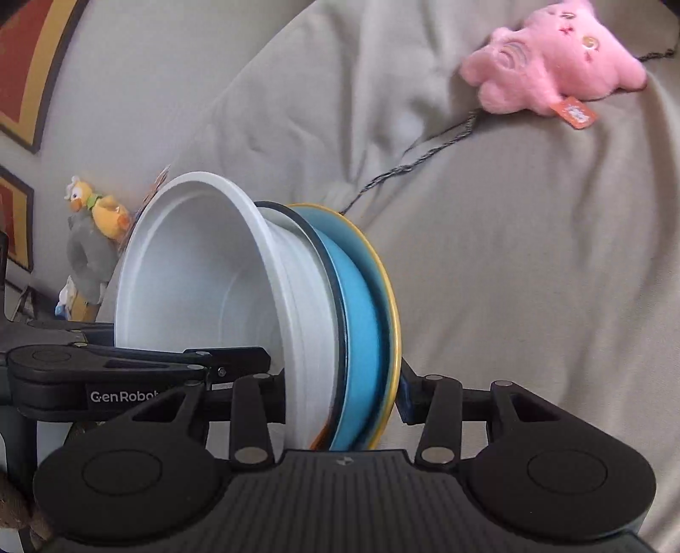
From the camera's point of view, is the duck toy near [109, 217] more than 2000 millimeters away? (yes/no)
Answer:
no
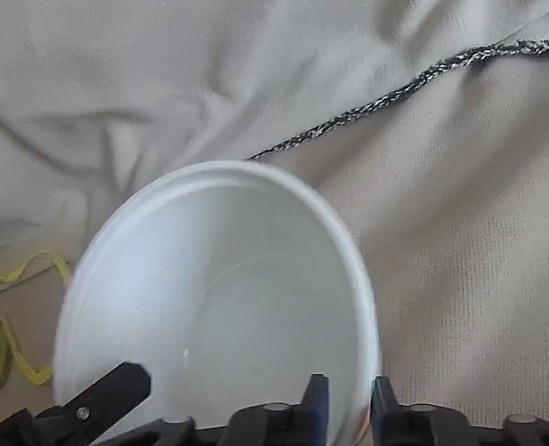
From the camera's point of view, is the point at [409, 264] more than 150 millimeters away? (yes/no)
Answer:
yes
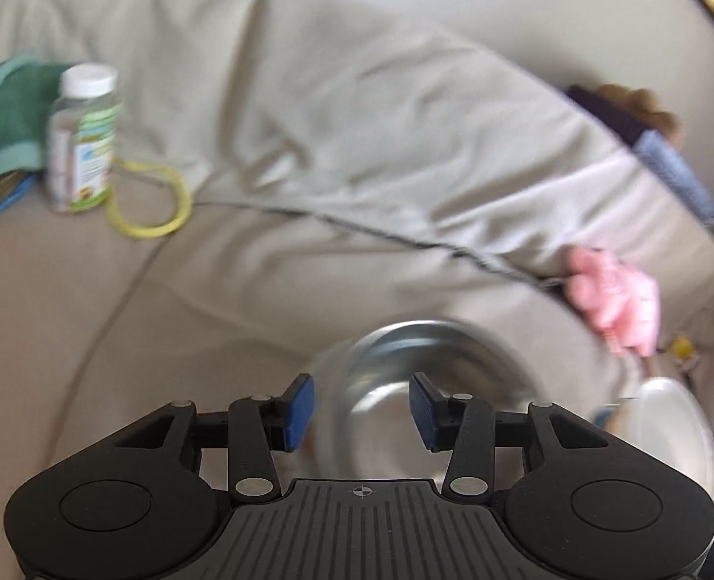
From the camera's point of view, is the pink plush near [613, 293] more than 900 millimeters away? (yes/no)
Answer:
no
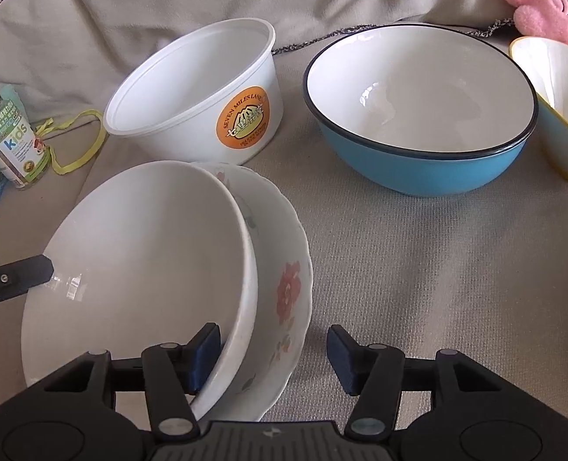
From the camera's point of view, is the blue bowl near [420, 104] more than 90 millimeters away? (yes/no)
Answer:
yes
